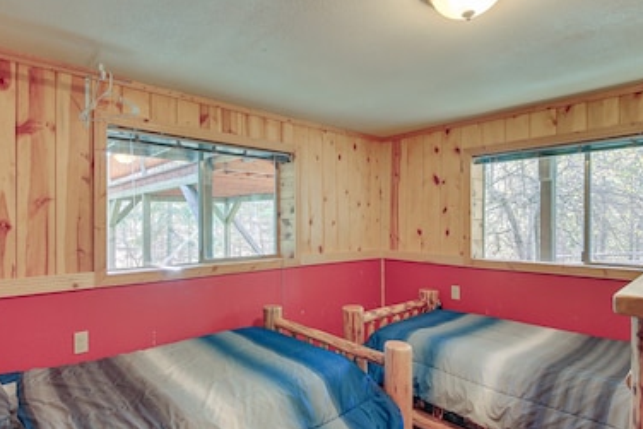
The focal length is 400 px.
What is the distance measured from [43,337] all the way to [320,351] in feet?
4.81

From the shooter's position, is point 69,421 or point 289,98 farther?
point 289,98

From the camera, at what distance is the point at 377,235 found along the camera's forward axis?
388cm

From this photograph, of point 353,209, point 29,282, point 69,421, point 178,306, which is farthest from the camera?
point 353,209

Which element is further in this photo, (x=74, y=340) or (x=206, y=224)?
(x=206, y=224)

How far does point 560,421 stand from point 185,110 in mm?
2672

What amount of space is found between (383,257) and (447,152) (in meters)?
1.10

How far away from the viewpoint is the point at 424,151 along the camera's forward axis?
3.66 meters

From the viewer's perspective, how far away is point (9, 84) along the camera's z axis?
1.87 meters

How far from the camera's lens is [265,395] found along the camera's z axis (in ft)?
5.38

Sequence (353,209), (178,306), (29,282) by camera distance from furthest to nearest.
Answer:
(353,209) → (178,306) → (29,282)

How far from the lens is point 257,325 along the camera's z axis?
2.87m

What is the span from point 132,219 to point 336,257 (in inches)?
68.0

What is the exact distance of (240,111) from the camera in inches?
112

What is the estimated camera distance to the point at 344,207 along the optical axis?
3.59 metres

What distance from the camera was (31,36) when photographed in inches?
67.3

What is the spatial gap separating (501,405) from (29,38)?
2951mm

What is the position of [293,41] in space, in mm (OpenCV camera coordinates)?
(-150, -809, 1898)

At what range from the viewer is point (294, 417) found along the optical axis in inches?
62.9

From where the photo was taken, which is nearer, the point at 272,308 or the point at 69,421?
the point at 69,421

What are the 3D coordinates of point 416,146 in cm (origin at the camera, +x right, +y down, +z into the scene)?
(82, -61, 372)

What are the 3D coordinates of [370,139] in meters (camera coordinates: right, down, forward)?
(0.42, -0.70, 3.84)

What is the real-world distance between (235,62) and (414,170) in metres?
2.11
